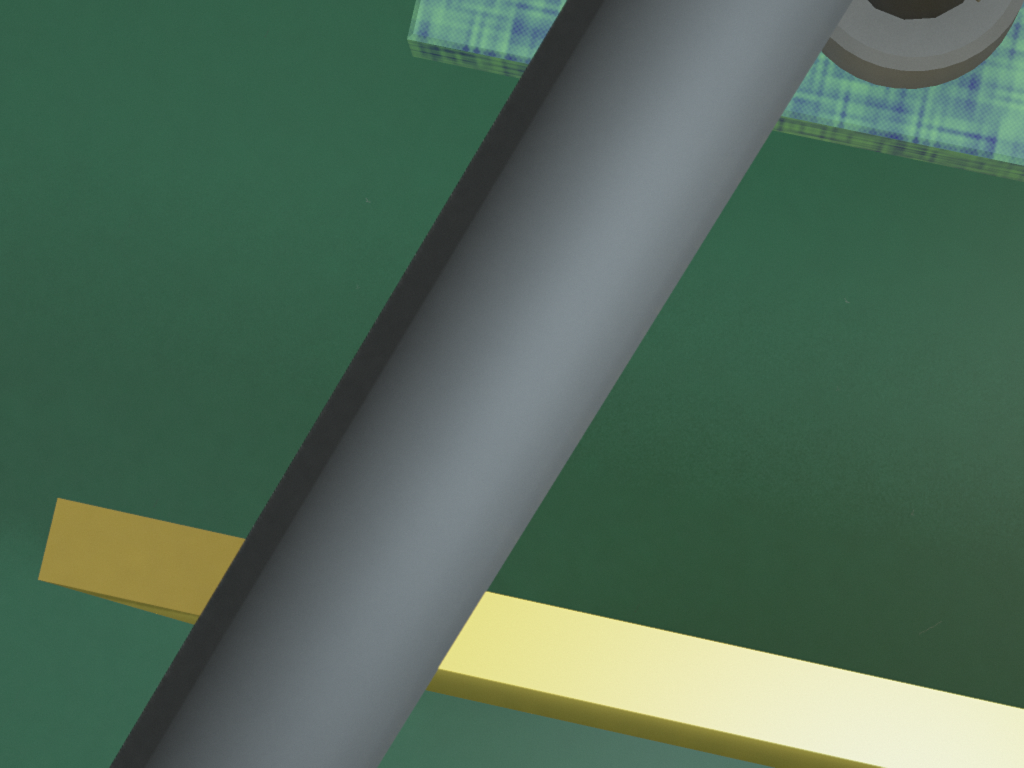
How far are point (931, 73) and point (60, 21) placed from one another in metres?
0.887

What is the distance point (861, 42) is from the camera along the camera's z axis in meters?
0.995

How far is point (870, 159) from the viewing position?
173.5 cm

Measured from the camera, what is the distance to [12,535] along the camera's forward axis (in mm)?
1730

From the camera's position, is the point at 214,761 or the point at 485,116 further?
the point at 485,116

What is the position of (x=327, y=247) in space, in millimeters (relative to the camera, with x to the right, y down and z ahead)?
(-113, -84, 1744)

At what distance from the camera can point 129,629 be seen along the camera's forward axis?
171.9 cm

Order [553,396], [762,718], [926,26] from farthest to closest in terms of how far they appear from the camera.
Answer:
[926,26] → [762,718] → [553,396]

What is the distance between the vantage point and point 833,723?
0.664 meters

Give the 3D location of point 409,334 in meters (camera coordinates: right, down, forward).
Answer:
(-0.020, -0.010, 0.567)

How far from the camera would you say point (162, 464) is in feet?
5.680

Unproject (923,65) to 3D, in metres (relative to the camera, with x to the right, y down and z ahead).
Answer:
(0.144, -0.112, 0.996)

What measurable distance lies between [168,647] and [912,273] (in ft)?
1.654

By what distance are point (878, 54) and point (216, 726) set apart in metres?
0.492

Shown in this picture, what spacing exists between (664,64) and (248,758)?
0.164m

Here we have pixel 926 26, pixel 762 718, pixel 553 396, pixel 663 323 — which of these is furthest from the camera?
pixel 663 323

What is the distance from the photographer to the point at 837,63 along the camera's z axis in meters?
1.023

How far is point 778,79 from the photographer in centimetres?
55.5

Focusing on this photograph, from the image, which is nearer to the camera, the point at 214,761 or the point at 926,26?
the point at 214,761

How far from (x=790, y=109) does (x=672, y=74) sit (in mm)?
489

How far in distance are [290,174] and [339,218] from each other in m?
0.041

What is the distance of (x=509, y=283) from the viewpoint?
0.557m
